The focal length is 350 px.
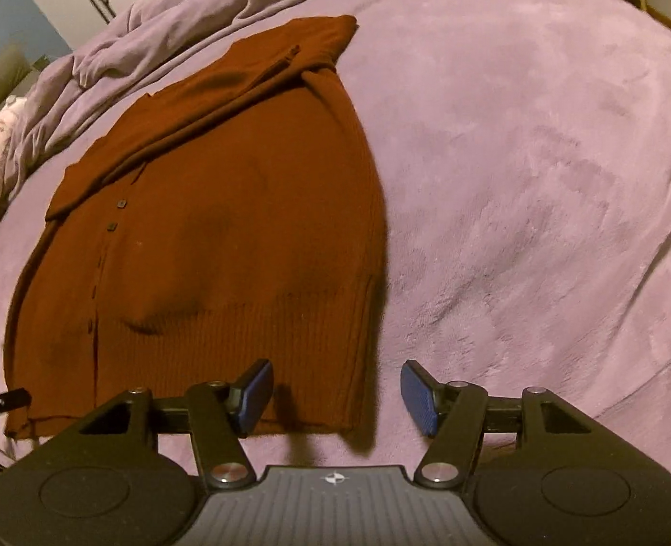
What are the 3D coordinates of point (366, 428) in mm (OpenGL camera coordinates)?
(14, -71, -153)

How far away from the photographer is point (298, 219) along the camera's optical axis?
200 mm

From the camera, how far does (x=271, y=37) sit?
0.41m

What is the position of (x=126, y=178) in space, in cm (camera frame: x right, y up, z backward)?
(-22.9, 10.6, -33.5)

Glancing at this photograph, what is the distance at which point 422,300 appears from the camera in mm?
164

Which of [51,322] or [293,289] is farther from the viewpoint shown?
[51,322]

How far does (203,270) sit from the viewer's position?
8.36 inches

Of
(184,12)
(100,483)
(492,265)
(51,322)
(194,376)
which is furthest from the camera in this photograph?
(184,12)

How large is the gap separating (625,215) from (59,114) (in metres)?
1.09

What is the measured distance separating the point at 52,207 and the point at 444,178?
19.87 inches

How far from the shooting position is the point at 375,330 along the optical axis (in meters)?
0.17

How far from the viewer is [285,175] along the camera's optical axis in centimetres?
21.9

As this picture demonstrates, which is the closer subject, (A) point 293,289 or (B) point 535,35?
(A) point 293,289

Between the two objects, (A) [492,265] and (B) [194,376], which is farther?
(B) [194,376]

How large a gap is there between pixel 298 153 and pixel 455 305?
14.0cm

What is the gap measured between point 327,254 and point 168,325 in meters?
0.11

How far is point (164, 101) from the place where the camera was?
43.9 cm

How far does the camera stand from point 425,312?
16.3 centimetres

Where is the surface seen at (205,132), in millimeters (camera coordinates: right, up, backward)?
(-126, 138, -313)

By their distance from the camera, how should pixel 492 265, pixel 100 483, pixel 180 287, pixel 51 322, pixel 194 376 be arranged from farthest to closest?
pixel 51 322 > pixel 180 287 > pixel 194 376 > pixel 492 265 > pixel 100 483

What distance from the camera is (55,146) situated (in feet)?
2.23

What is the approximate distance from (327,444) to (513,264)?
123mm

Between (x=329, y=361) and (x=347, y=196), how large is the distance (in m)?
0.09
